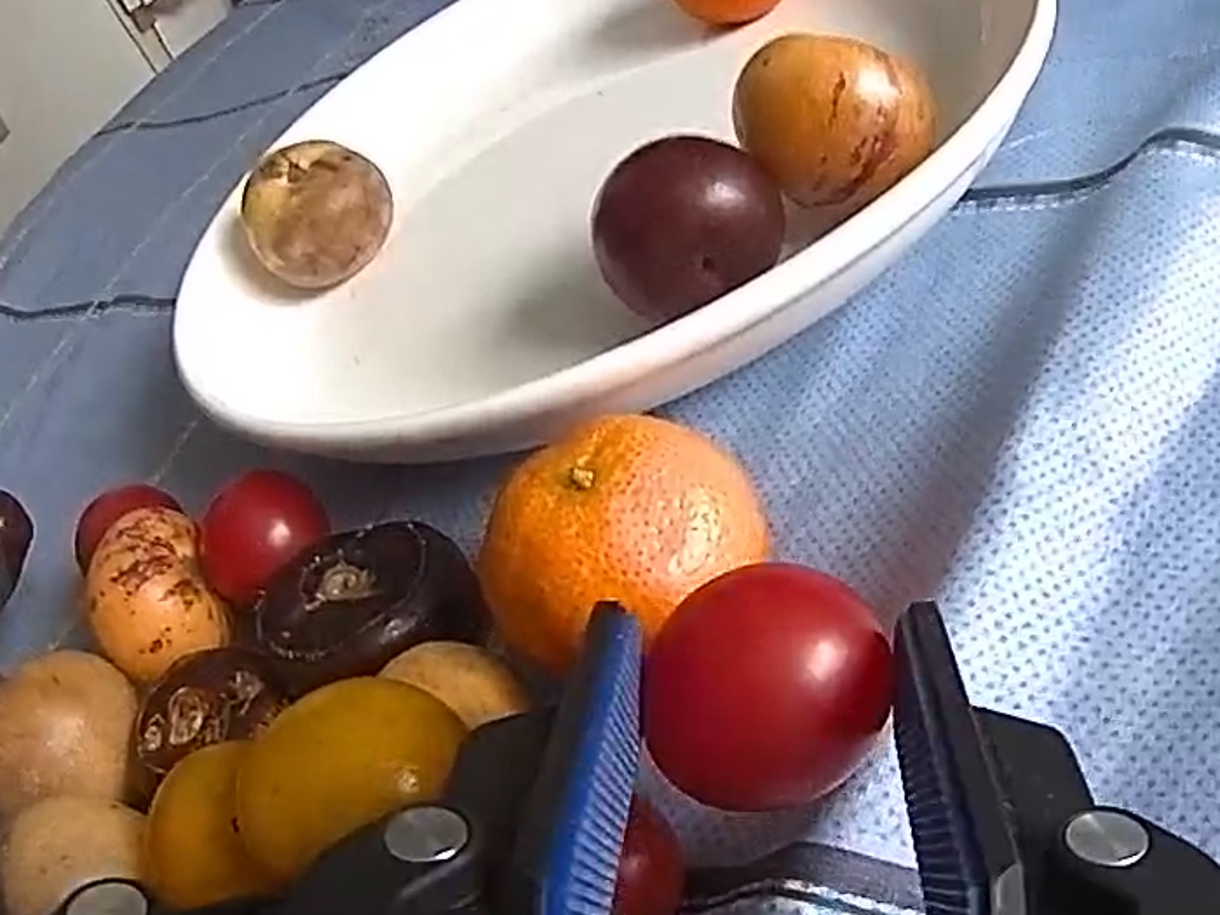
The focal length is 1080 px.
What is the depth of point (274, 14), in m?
0.652
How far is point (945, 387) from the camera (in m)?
0.205
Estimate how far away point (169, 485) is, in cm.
27.7
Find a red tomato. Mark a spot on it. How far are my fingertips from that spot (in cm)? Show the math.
Where the fingertips would meet: pixel (779, 660), depth ≈ 12.9 cm
Red tomato: pixel (769, 684), depth ≈ 11.4 cm
Forward = object depth − fingertip depth = 11.4 − 12.9 = -1.5 cm
Right of the fingertips ≈ -0.1 cm
Down from the fingertips ≈ -0.1 cm
Straight-line distance = √(forward² + right² + down²) = √((-1.5)² + (-0.1)² + (-0.1)²) = 1.5 cm
